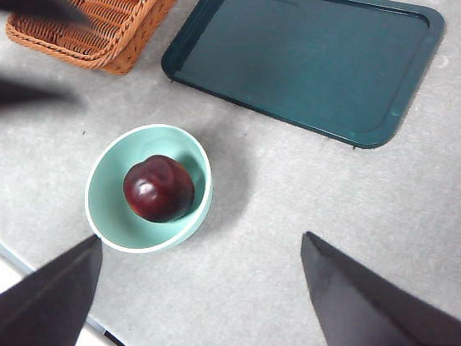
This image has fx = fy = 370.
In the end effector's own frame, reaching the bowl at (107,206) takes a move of 9 centimetres left, 9 centimetres down and 20 centimetres forward.
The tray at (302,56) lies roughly 32 centimetres from the fingertips.
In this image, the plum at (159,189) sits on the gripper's left.
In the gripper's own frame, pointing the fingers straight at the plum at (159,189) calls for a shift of 3 centimetres left and 6 centimetres down.
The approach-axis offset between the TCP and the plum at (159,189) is 17 centimetres.
